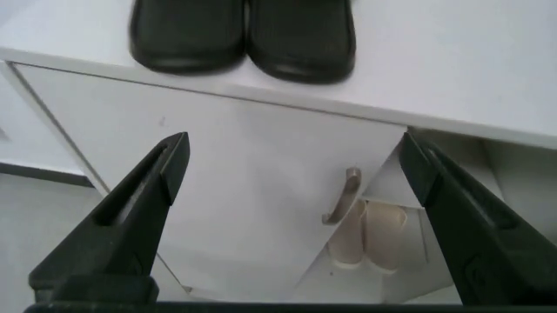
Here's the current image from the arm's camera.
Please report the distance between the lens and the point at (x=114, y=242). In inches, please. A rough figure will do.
about 3 in

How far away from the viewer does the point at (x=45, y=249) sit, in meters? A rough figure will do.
about 0.73 m

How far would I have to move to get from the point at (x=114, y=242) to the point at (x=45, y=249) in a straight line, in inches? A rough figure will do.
about 35 in

